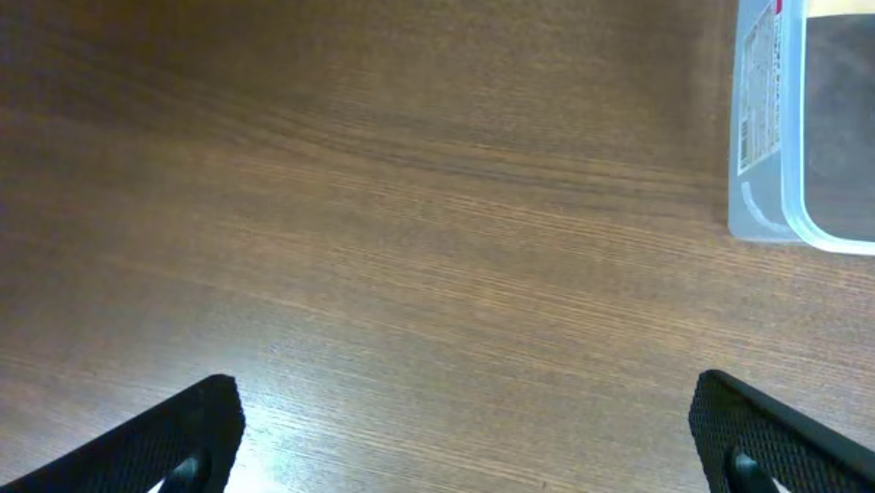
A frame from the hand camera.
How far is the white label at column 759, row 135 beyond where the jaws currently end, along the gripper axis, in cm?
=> 15.7 cm
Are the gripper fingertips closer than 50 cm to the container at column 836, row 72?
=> Yep
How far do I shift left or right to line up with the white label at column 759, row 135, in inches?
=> 5.6 in right
